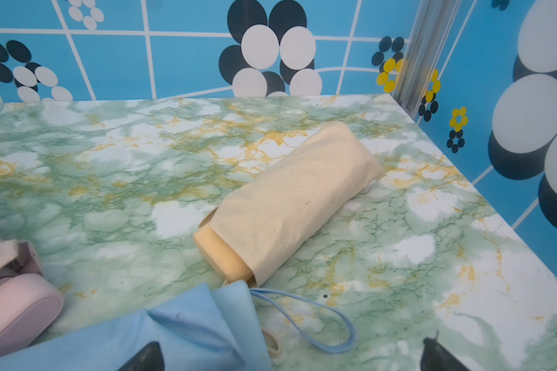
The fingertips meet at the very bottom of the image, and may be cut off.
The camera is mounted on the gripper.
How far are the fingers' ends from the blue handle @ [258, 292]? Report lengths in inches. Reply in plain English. The blue handle @ [258, 292] sits 3.7 in from the gripper's fingertips.
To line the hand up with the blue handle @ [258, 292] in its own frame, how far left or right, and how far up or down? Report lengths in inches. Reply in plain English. To line the gripper up with the blue handle @ [258, 292] in its own frame, it should move 0.8 in left and 1.8 in down.
